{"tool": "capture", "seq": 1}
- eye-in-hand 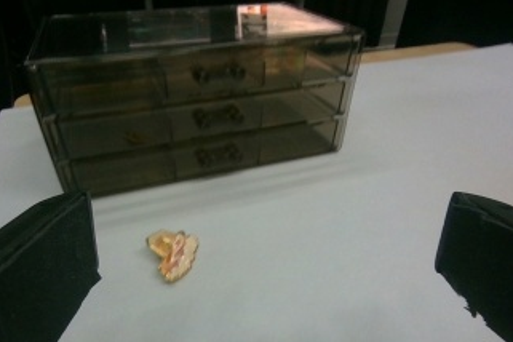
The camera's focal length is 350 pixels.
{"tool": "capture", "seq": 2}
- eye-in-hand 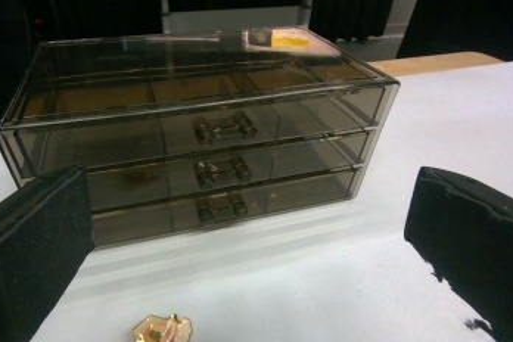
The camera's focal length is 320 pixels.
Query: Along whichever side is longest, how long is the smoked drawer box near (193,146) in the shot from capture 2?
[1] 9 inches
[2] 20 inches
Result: 1
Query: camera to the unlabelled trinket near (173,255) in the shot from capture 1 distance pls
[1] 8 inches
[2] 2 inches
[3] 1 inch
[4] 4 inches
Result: 1
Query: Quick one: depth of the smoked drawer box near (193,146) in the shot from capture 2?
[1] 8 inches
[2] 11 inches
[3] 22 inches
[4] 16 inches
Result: 1
